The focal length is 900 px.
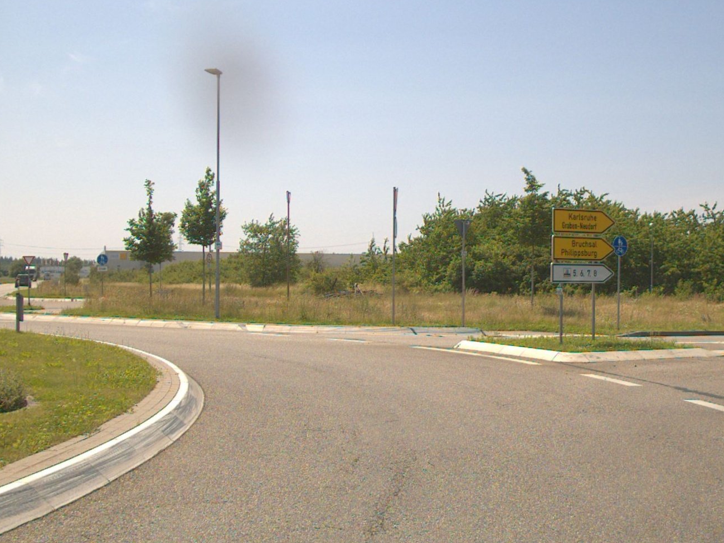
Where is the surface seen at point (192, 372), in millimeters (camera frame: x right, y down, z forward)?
(-2542, 1446, 13586)

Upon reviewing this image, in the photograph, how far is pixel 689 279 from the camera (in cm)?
5543

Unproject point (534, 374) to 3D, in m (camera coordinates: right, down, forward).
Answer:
(2.76, 1.57, 14.28)

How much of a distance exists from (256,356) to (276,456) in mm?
9056

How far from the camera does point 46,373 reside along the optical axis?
10.9m

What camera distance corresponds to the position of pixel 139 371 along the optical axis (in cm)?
1146

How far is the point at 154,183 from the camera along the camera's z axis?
1714 inches

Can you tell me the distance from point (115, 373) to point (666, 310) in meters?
29.2

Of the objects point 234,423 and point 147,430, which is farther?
point 234,423

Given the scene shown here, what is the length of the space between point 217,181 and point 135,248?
48.0 ft

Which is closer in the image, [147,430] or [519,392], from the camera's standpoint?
[147,430]

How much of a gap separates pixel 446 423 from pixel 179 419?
2.71m

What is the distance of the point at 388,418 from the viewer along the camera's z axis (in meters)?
9.59

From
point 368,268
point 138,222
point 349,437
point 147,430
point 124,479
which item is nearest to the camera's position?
point 124,479

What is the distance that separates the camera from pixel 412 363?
1565 cm

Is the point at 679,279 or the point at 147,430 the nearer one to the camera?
the point at 147,430

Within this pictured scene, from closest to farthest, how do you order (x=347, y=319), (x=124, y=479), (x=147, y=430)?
(x=124, y=479), (x=147, y=430), (x=347, y=319)

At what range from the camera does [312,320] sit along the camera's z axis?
1192 inches

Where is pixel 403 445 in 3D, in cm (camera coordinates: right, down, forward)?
(38, 149, 806)

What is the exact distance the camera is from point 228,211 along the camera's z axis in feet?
117

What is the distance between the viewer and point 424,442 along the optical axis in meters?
8.25

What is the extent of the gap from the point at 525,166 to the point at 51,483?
29.9 m

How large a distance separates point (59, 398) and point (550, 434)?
488cm
